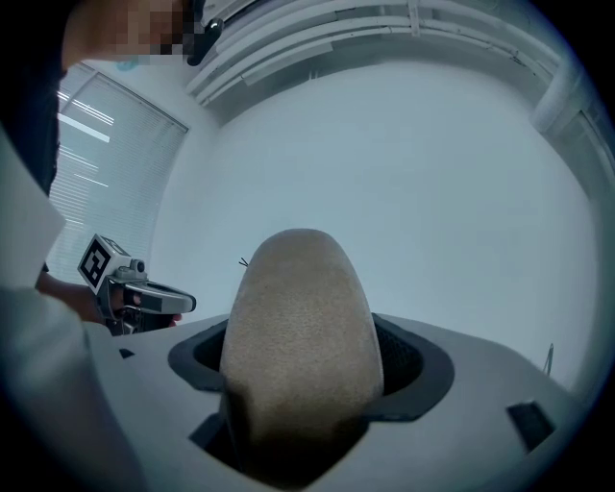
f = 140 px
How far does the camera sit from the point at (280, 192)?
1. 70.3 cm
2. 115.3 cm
1.
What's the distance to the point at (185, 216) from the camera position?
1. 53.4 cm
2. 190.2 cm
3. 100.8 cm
3.
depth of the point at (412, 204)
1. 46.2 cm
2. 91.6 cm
1.
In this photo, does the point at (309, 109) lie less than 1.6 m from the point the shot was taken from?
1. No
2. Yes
2.
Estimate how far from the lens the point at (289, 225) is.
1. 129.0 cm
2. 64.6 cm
2.
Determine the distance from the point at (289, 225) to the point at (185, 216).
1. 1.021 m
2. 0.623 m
1.
